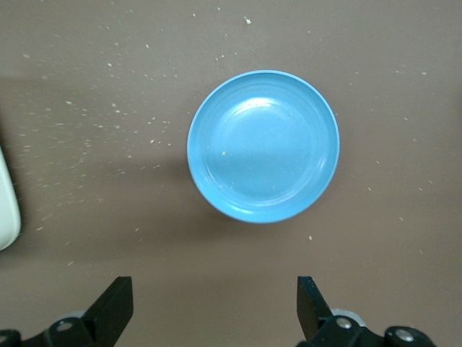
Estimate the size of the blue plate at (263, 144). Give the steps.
Actual size ≈ 19.8 cm
Opposite edges: (263, 70), (263, 223)
Size in pixels = 223 − 70 = 153 px
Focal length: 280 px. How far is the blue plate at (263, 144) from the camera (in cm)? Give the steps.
Depth = focal length × actual size / size in pixels = 280 × 19.8 / 153 = 36.2 cm
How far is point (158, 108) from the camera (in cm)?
36.0
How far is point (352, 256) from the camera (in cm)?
44.1
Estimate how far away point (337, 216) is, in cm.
42.2
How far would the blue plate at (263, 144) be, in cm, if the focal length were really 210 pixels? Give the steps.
Depth = focal length × actual size / size in pixels = 210 × 19.8 / 153 = 27.2 cm
